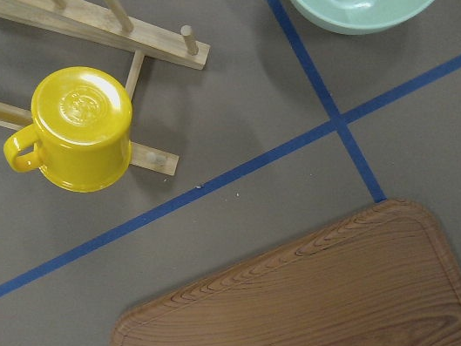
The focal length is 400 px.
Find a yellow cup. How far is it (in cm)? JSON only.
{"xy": [77, 135], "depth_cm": 26.4}
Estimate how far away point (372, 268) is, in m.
0.34
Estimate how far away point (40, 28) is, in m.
0.39
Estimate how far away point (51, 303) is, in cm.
37.6
